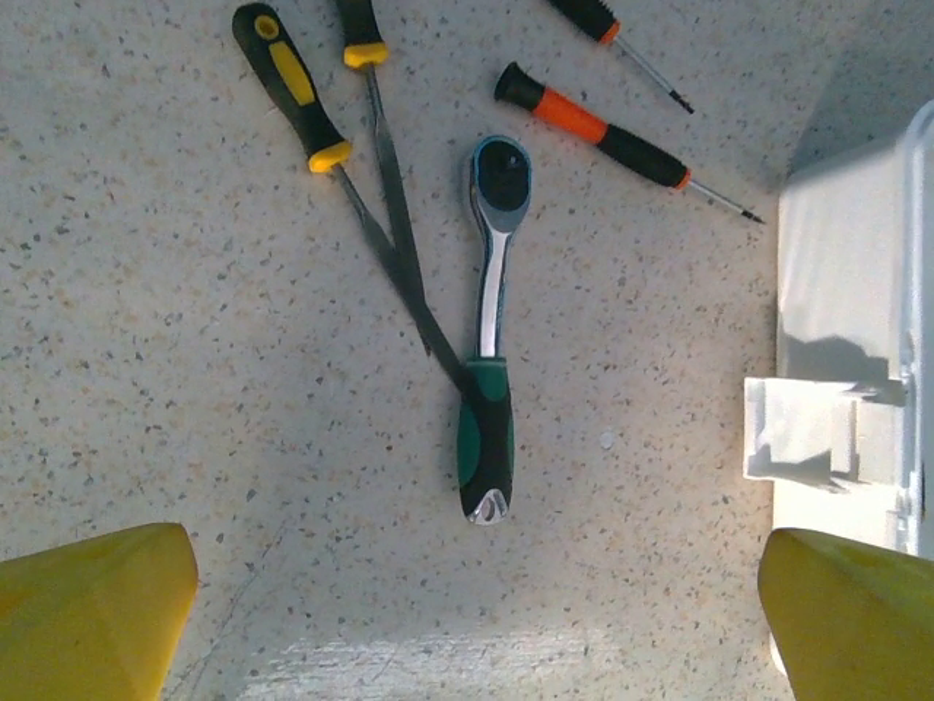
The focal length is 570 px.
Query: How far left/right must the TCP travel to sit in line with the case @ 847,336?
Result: Right by 15.7 cm
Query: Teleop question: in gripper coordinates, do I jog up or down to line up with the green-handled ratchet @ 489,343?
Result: Down
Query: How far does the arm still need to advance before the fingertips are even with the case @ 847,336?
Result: 15.1 cm
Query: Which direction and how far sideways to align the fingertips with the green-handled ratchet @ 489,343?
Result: Right by 0.5 cm
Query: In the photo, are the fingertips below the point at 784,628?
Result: No
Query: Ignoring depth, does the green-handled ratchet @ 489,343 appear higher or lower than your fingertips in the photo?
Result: Higher
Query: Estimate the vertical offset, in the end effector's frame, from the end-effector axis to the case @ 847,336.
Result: Down by 3.1 cm
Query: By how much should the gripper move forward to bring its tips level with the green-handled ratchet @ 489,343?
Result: 13.8 cm
